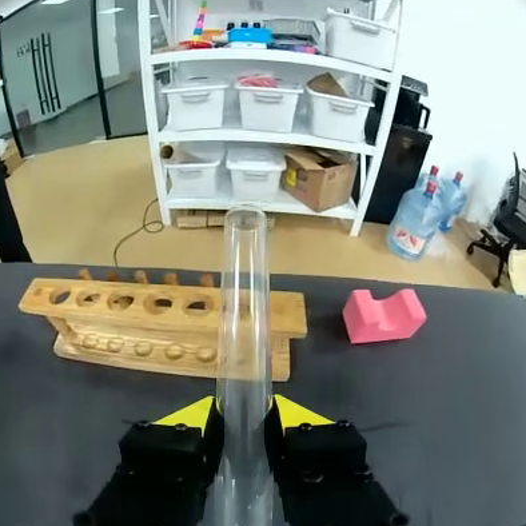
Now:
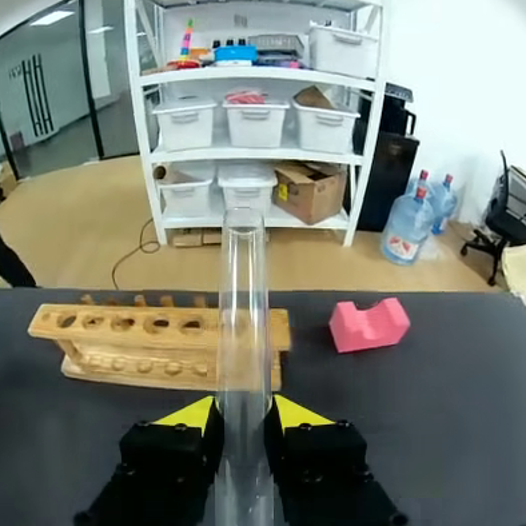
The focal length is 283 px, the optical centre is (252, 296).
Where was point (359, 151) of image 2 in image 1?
[371, 141]
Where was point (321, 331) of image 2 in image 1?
[333, 320]
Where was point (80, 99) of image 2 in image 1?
[89, 78]
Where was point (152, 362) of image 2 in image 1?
[152, 344]
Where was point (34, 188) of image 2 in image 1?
[38, 166]
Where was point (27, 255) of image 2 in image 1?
[27, 232]
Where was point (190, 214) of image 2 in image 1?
[196, 195]
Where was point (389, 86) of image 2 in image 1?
[405, 78]
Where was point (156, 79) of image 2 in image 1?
[168, 58]
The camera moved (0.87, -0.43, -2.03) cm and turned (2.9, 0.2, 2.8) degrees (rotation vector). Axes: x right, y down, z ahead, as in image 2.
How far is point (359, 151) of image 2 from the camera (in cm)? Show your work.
In image 1: (371, 141)
Lens distortion: too large to triangulate
Depth ≈ 129.0 cm
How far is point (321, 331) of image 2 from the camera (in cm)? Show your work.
In image 1: (333, 320)
Lens distortion: small
With the camera's turn undone = (333, 320) rotated by (-2.9, -0.2, -2.8) degrees = (334, 330)
Parallax in x = 334 − 321 = 13 px
Pixels from centre = 334 − 252 = 82 px
Depth = (focal length × move right − pixels from centre × move ahead) / parallax = (283 × 0.87 − 82 × (-2.03)) / 13 = (246.21 − (-166.46)) / 13 = 412.67 / 13 = 31.7 cm
